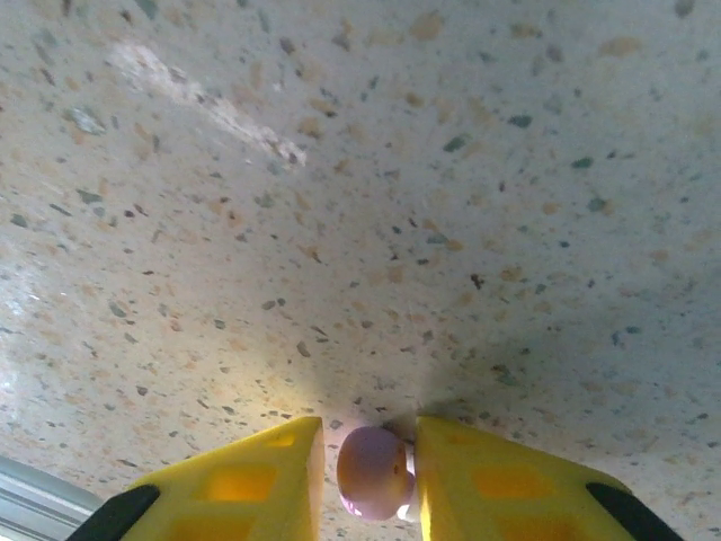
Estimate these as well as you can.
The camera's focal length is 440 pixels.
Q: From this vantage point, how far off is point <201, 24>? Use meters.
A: 0.05 m
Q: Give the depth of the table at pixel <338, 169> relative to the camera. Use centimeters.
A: 6 cm
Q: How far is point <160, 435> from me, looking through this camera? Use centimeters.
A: 11 cm
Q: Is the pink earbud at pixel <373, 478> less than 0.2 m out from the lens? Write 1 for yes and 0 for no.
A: 1
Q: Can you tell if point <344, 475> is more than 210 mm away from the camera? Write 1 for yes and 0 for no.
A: 0
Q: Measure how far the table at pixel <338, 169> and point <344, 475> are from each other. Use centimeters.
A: 6 cm
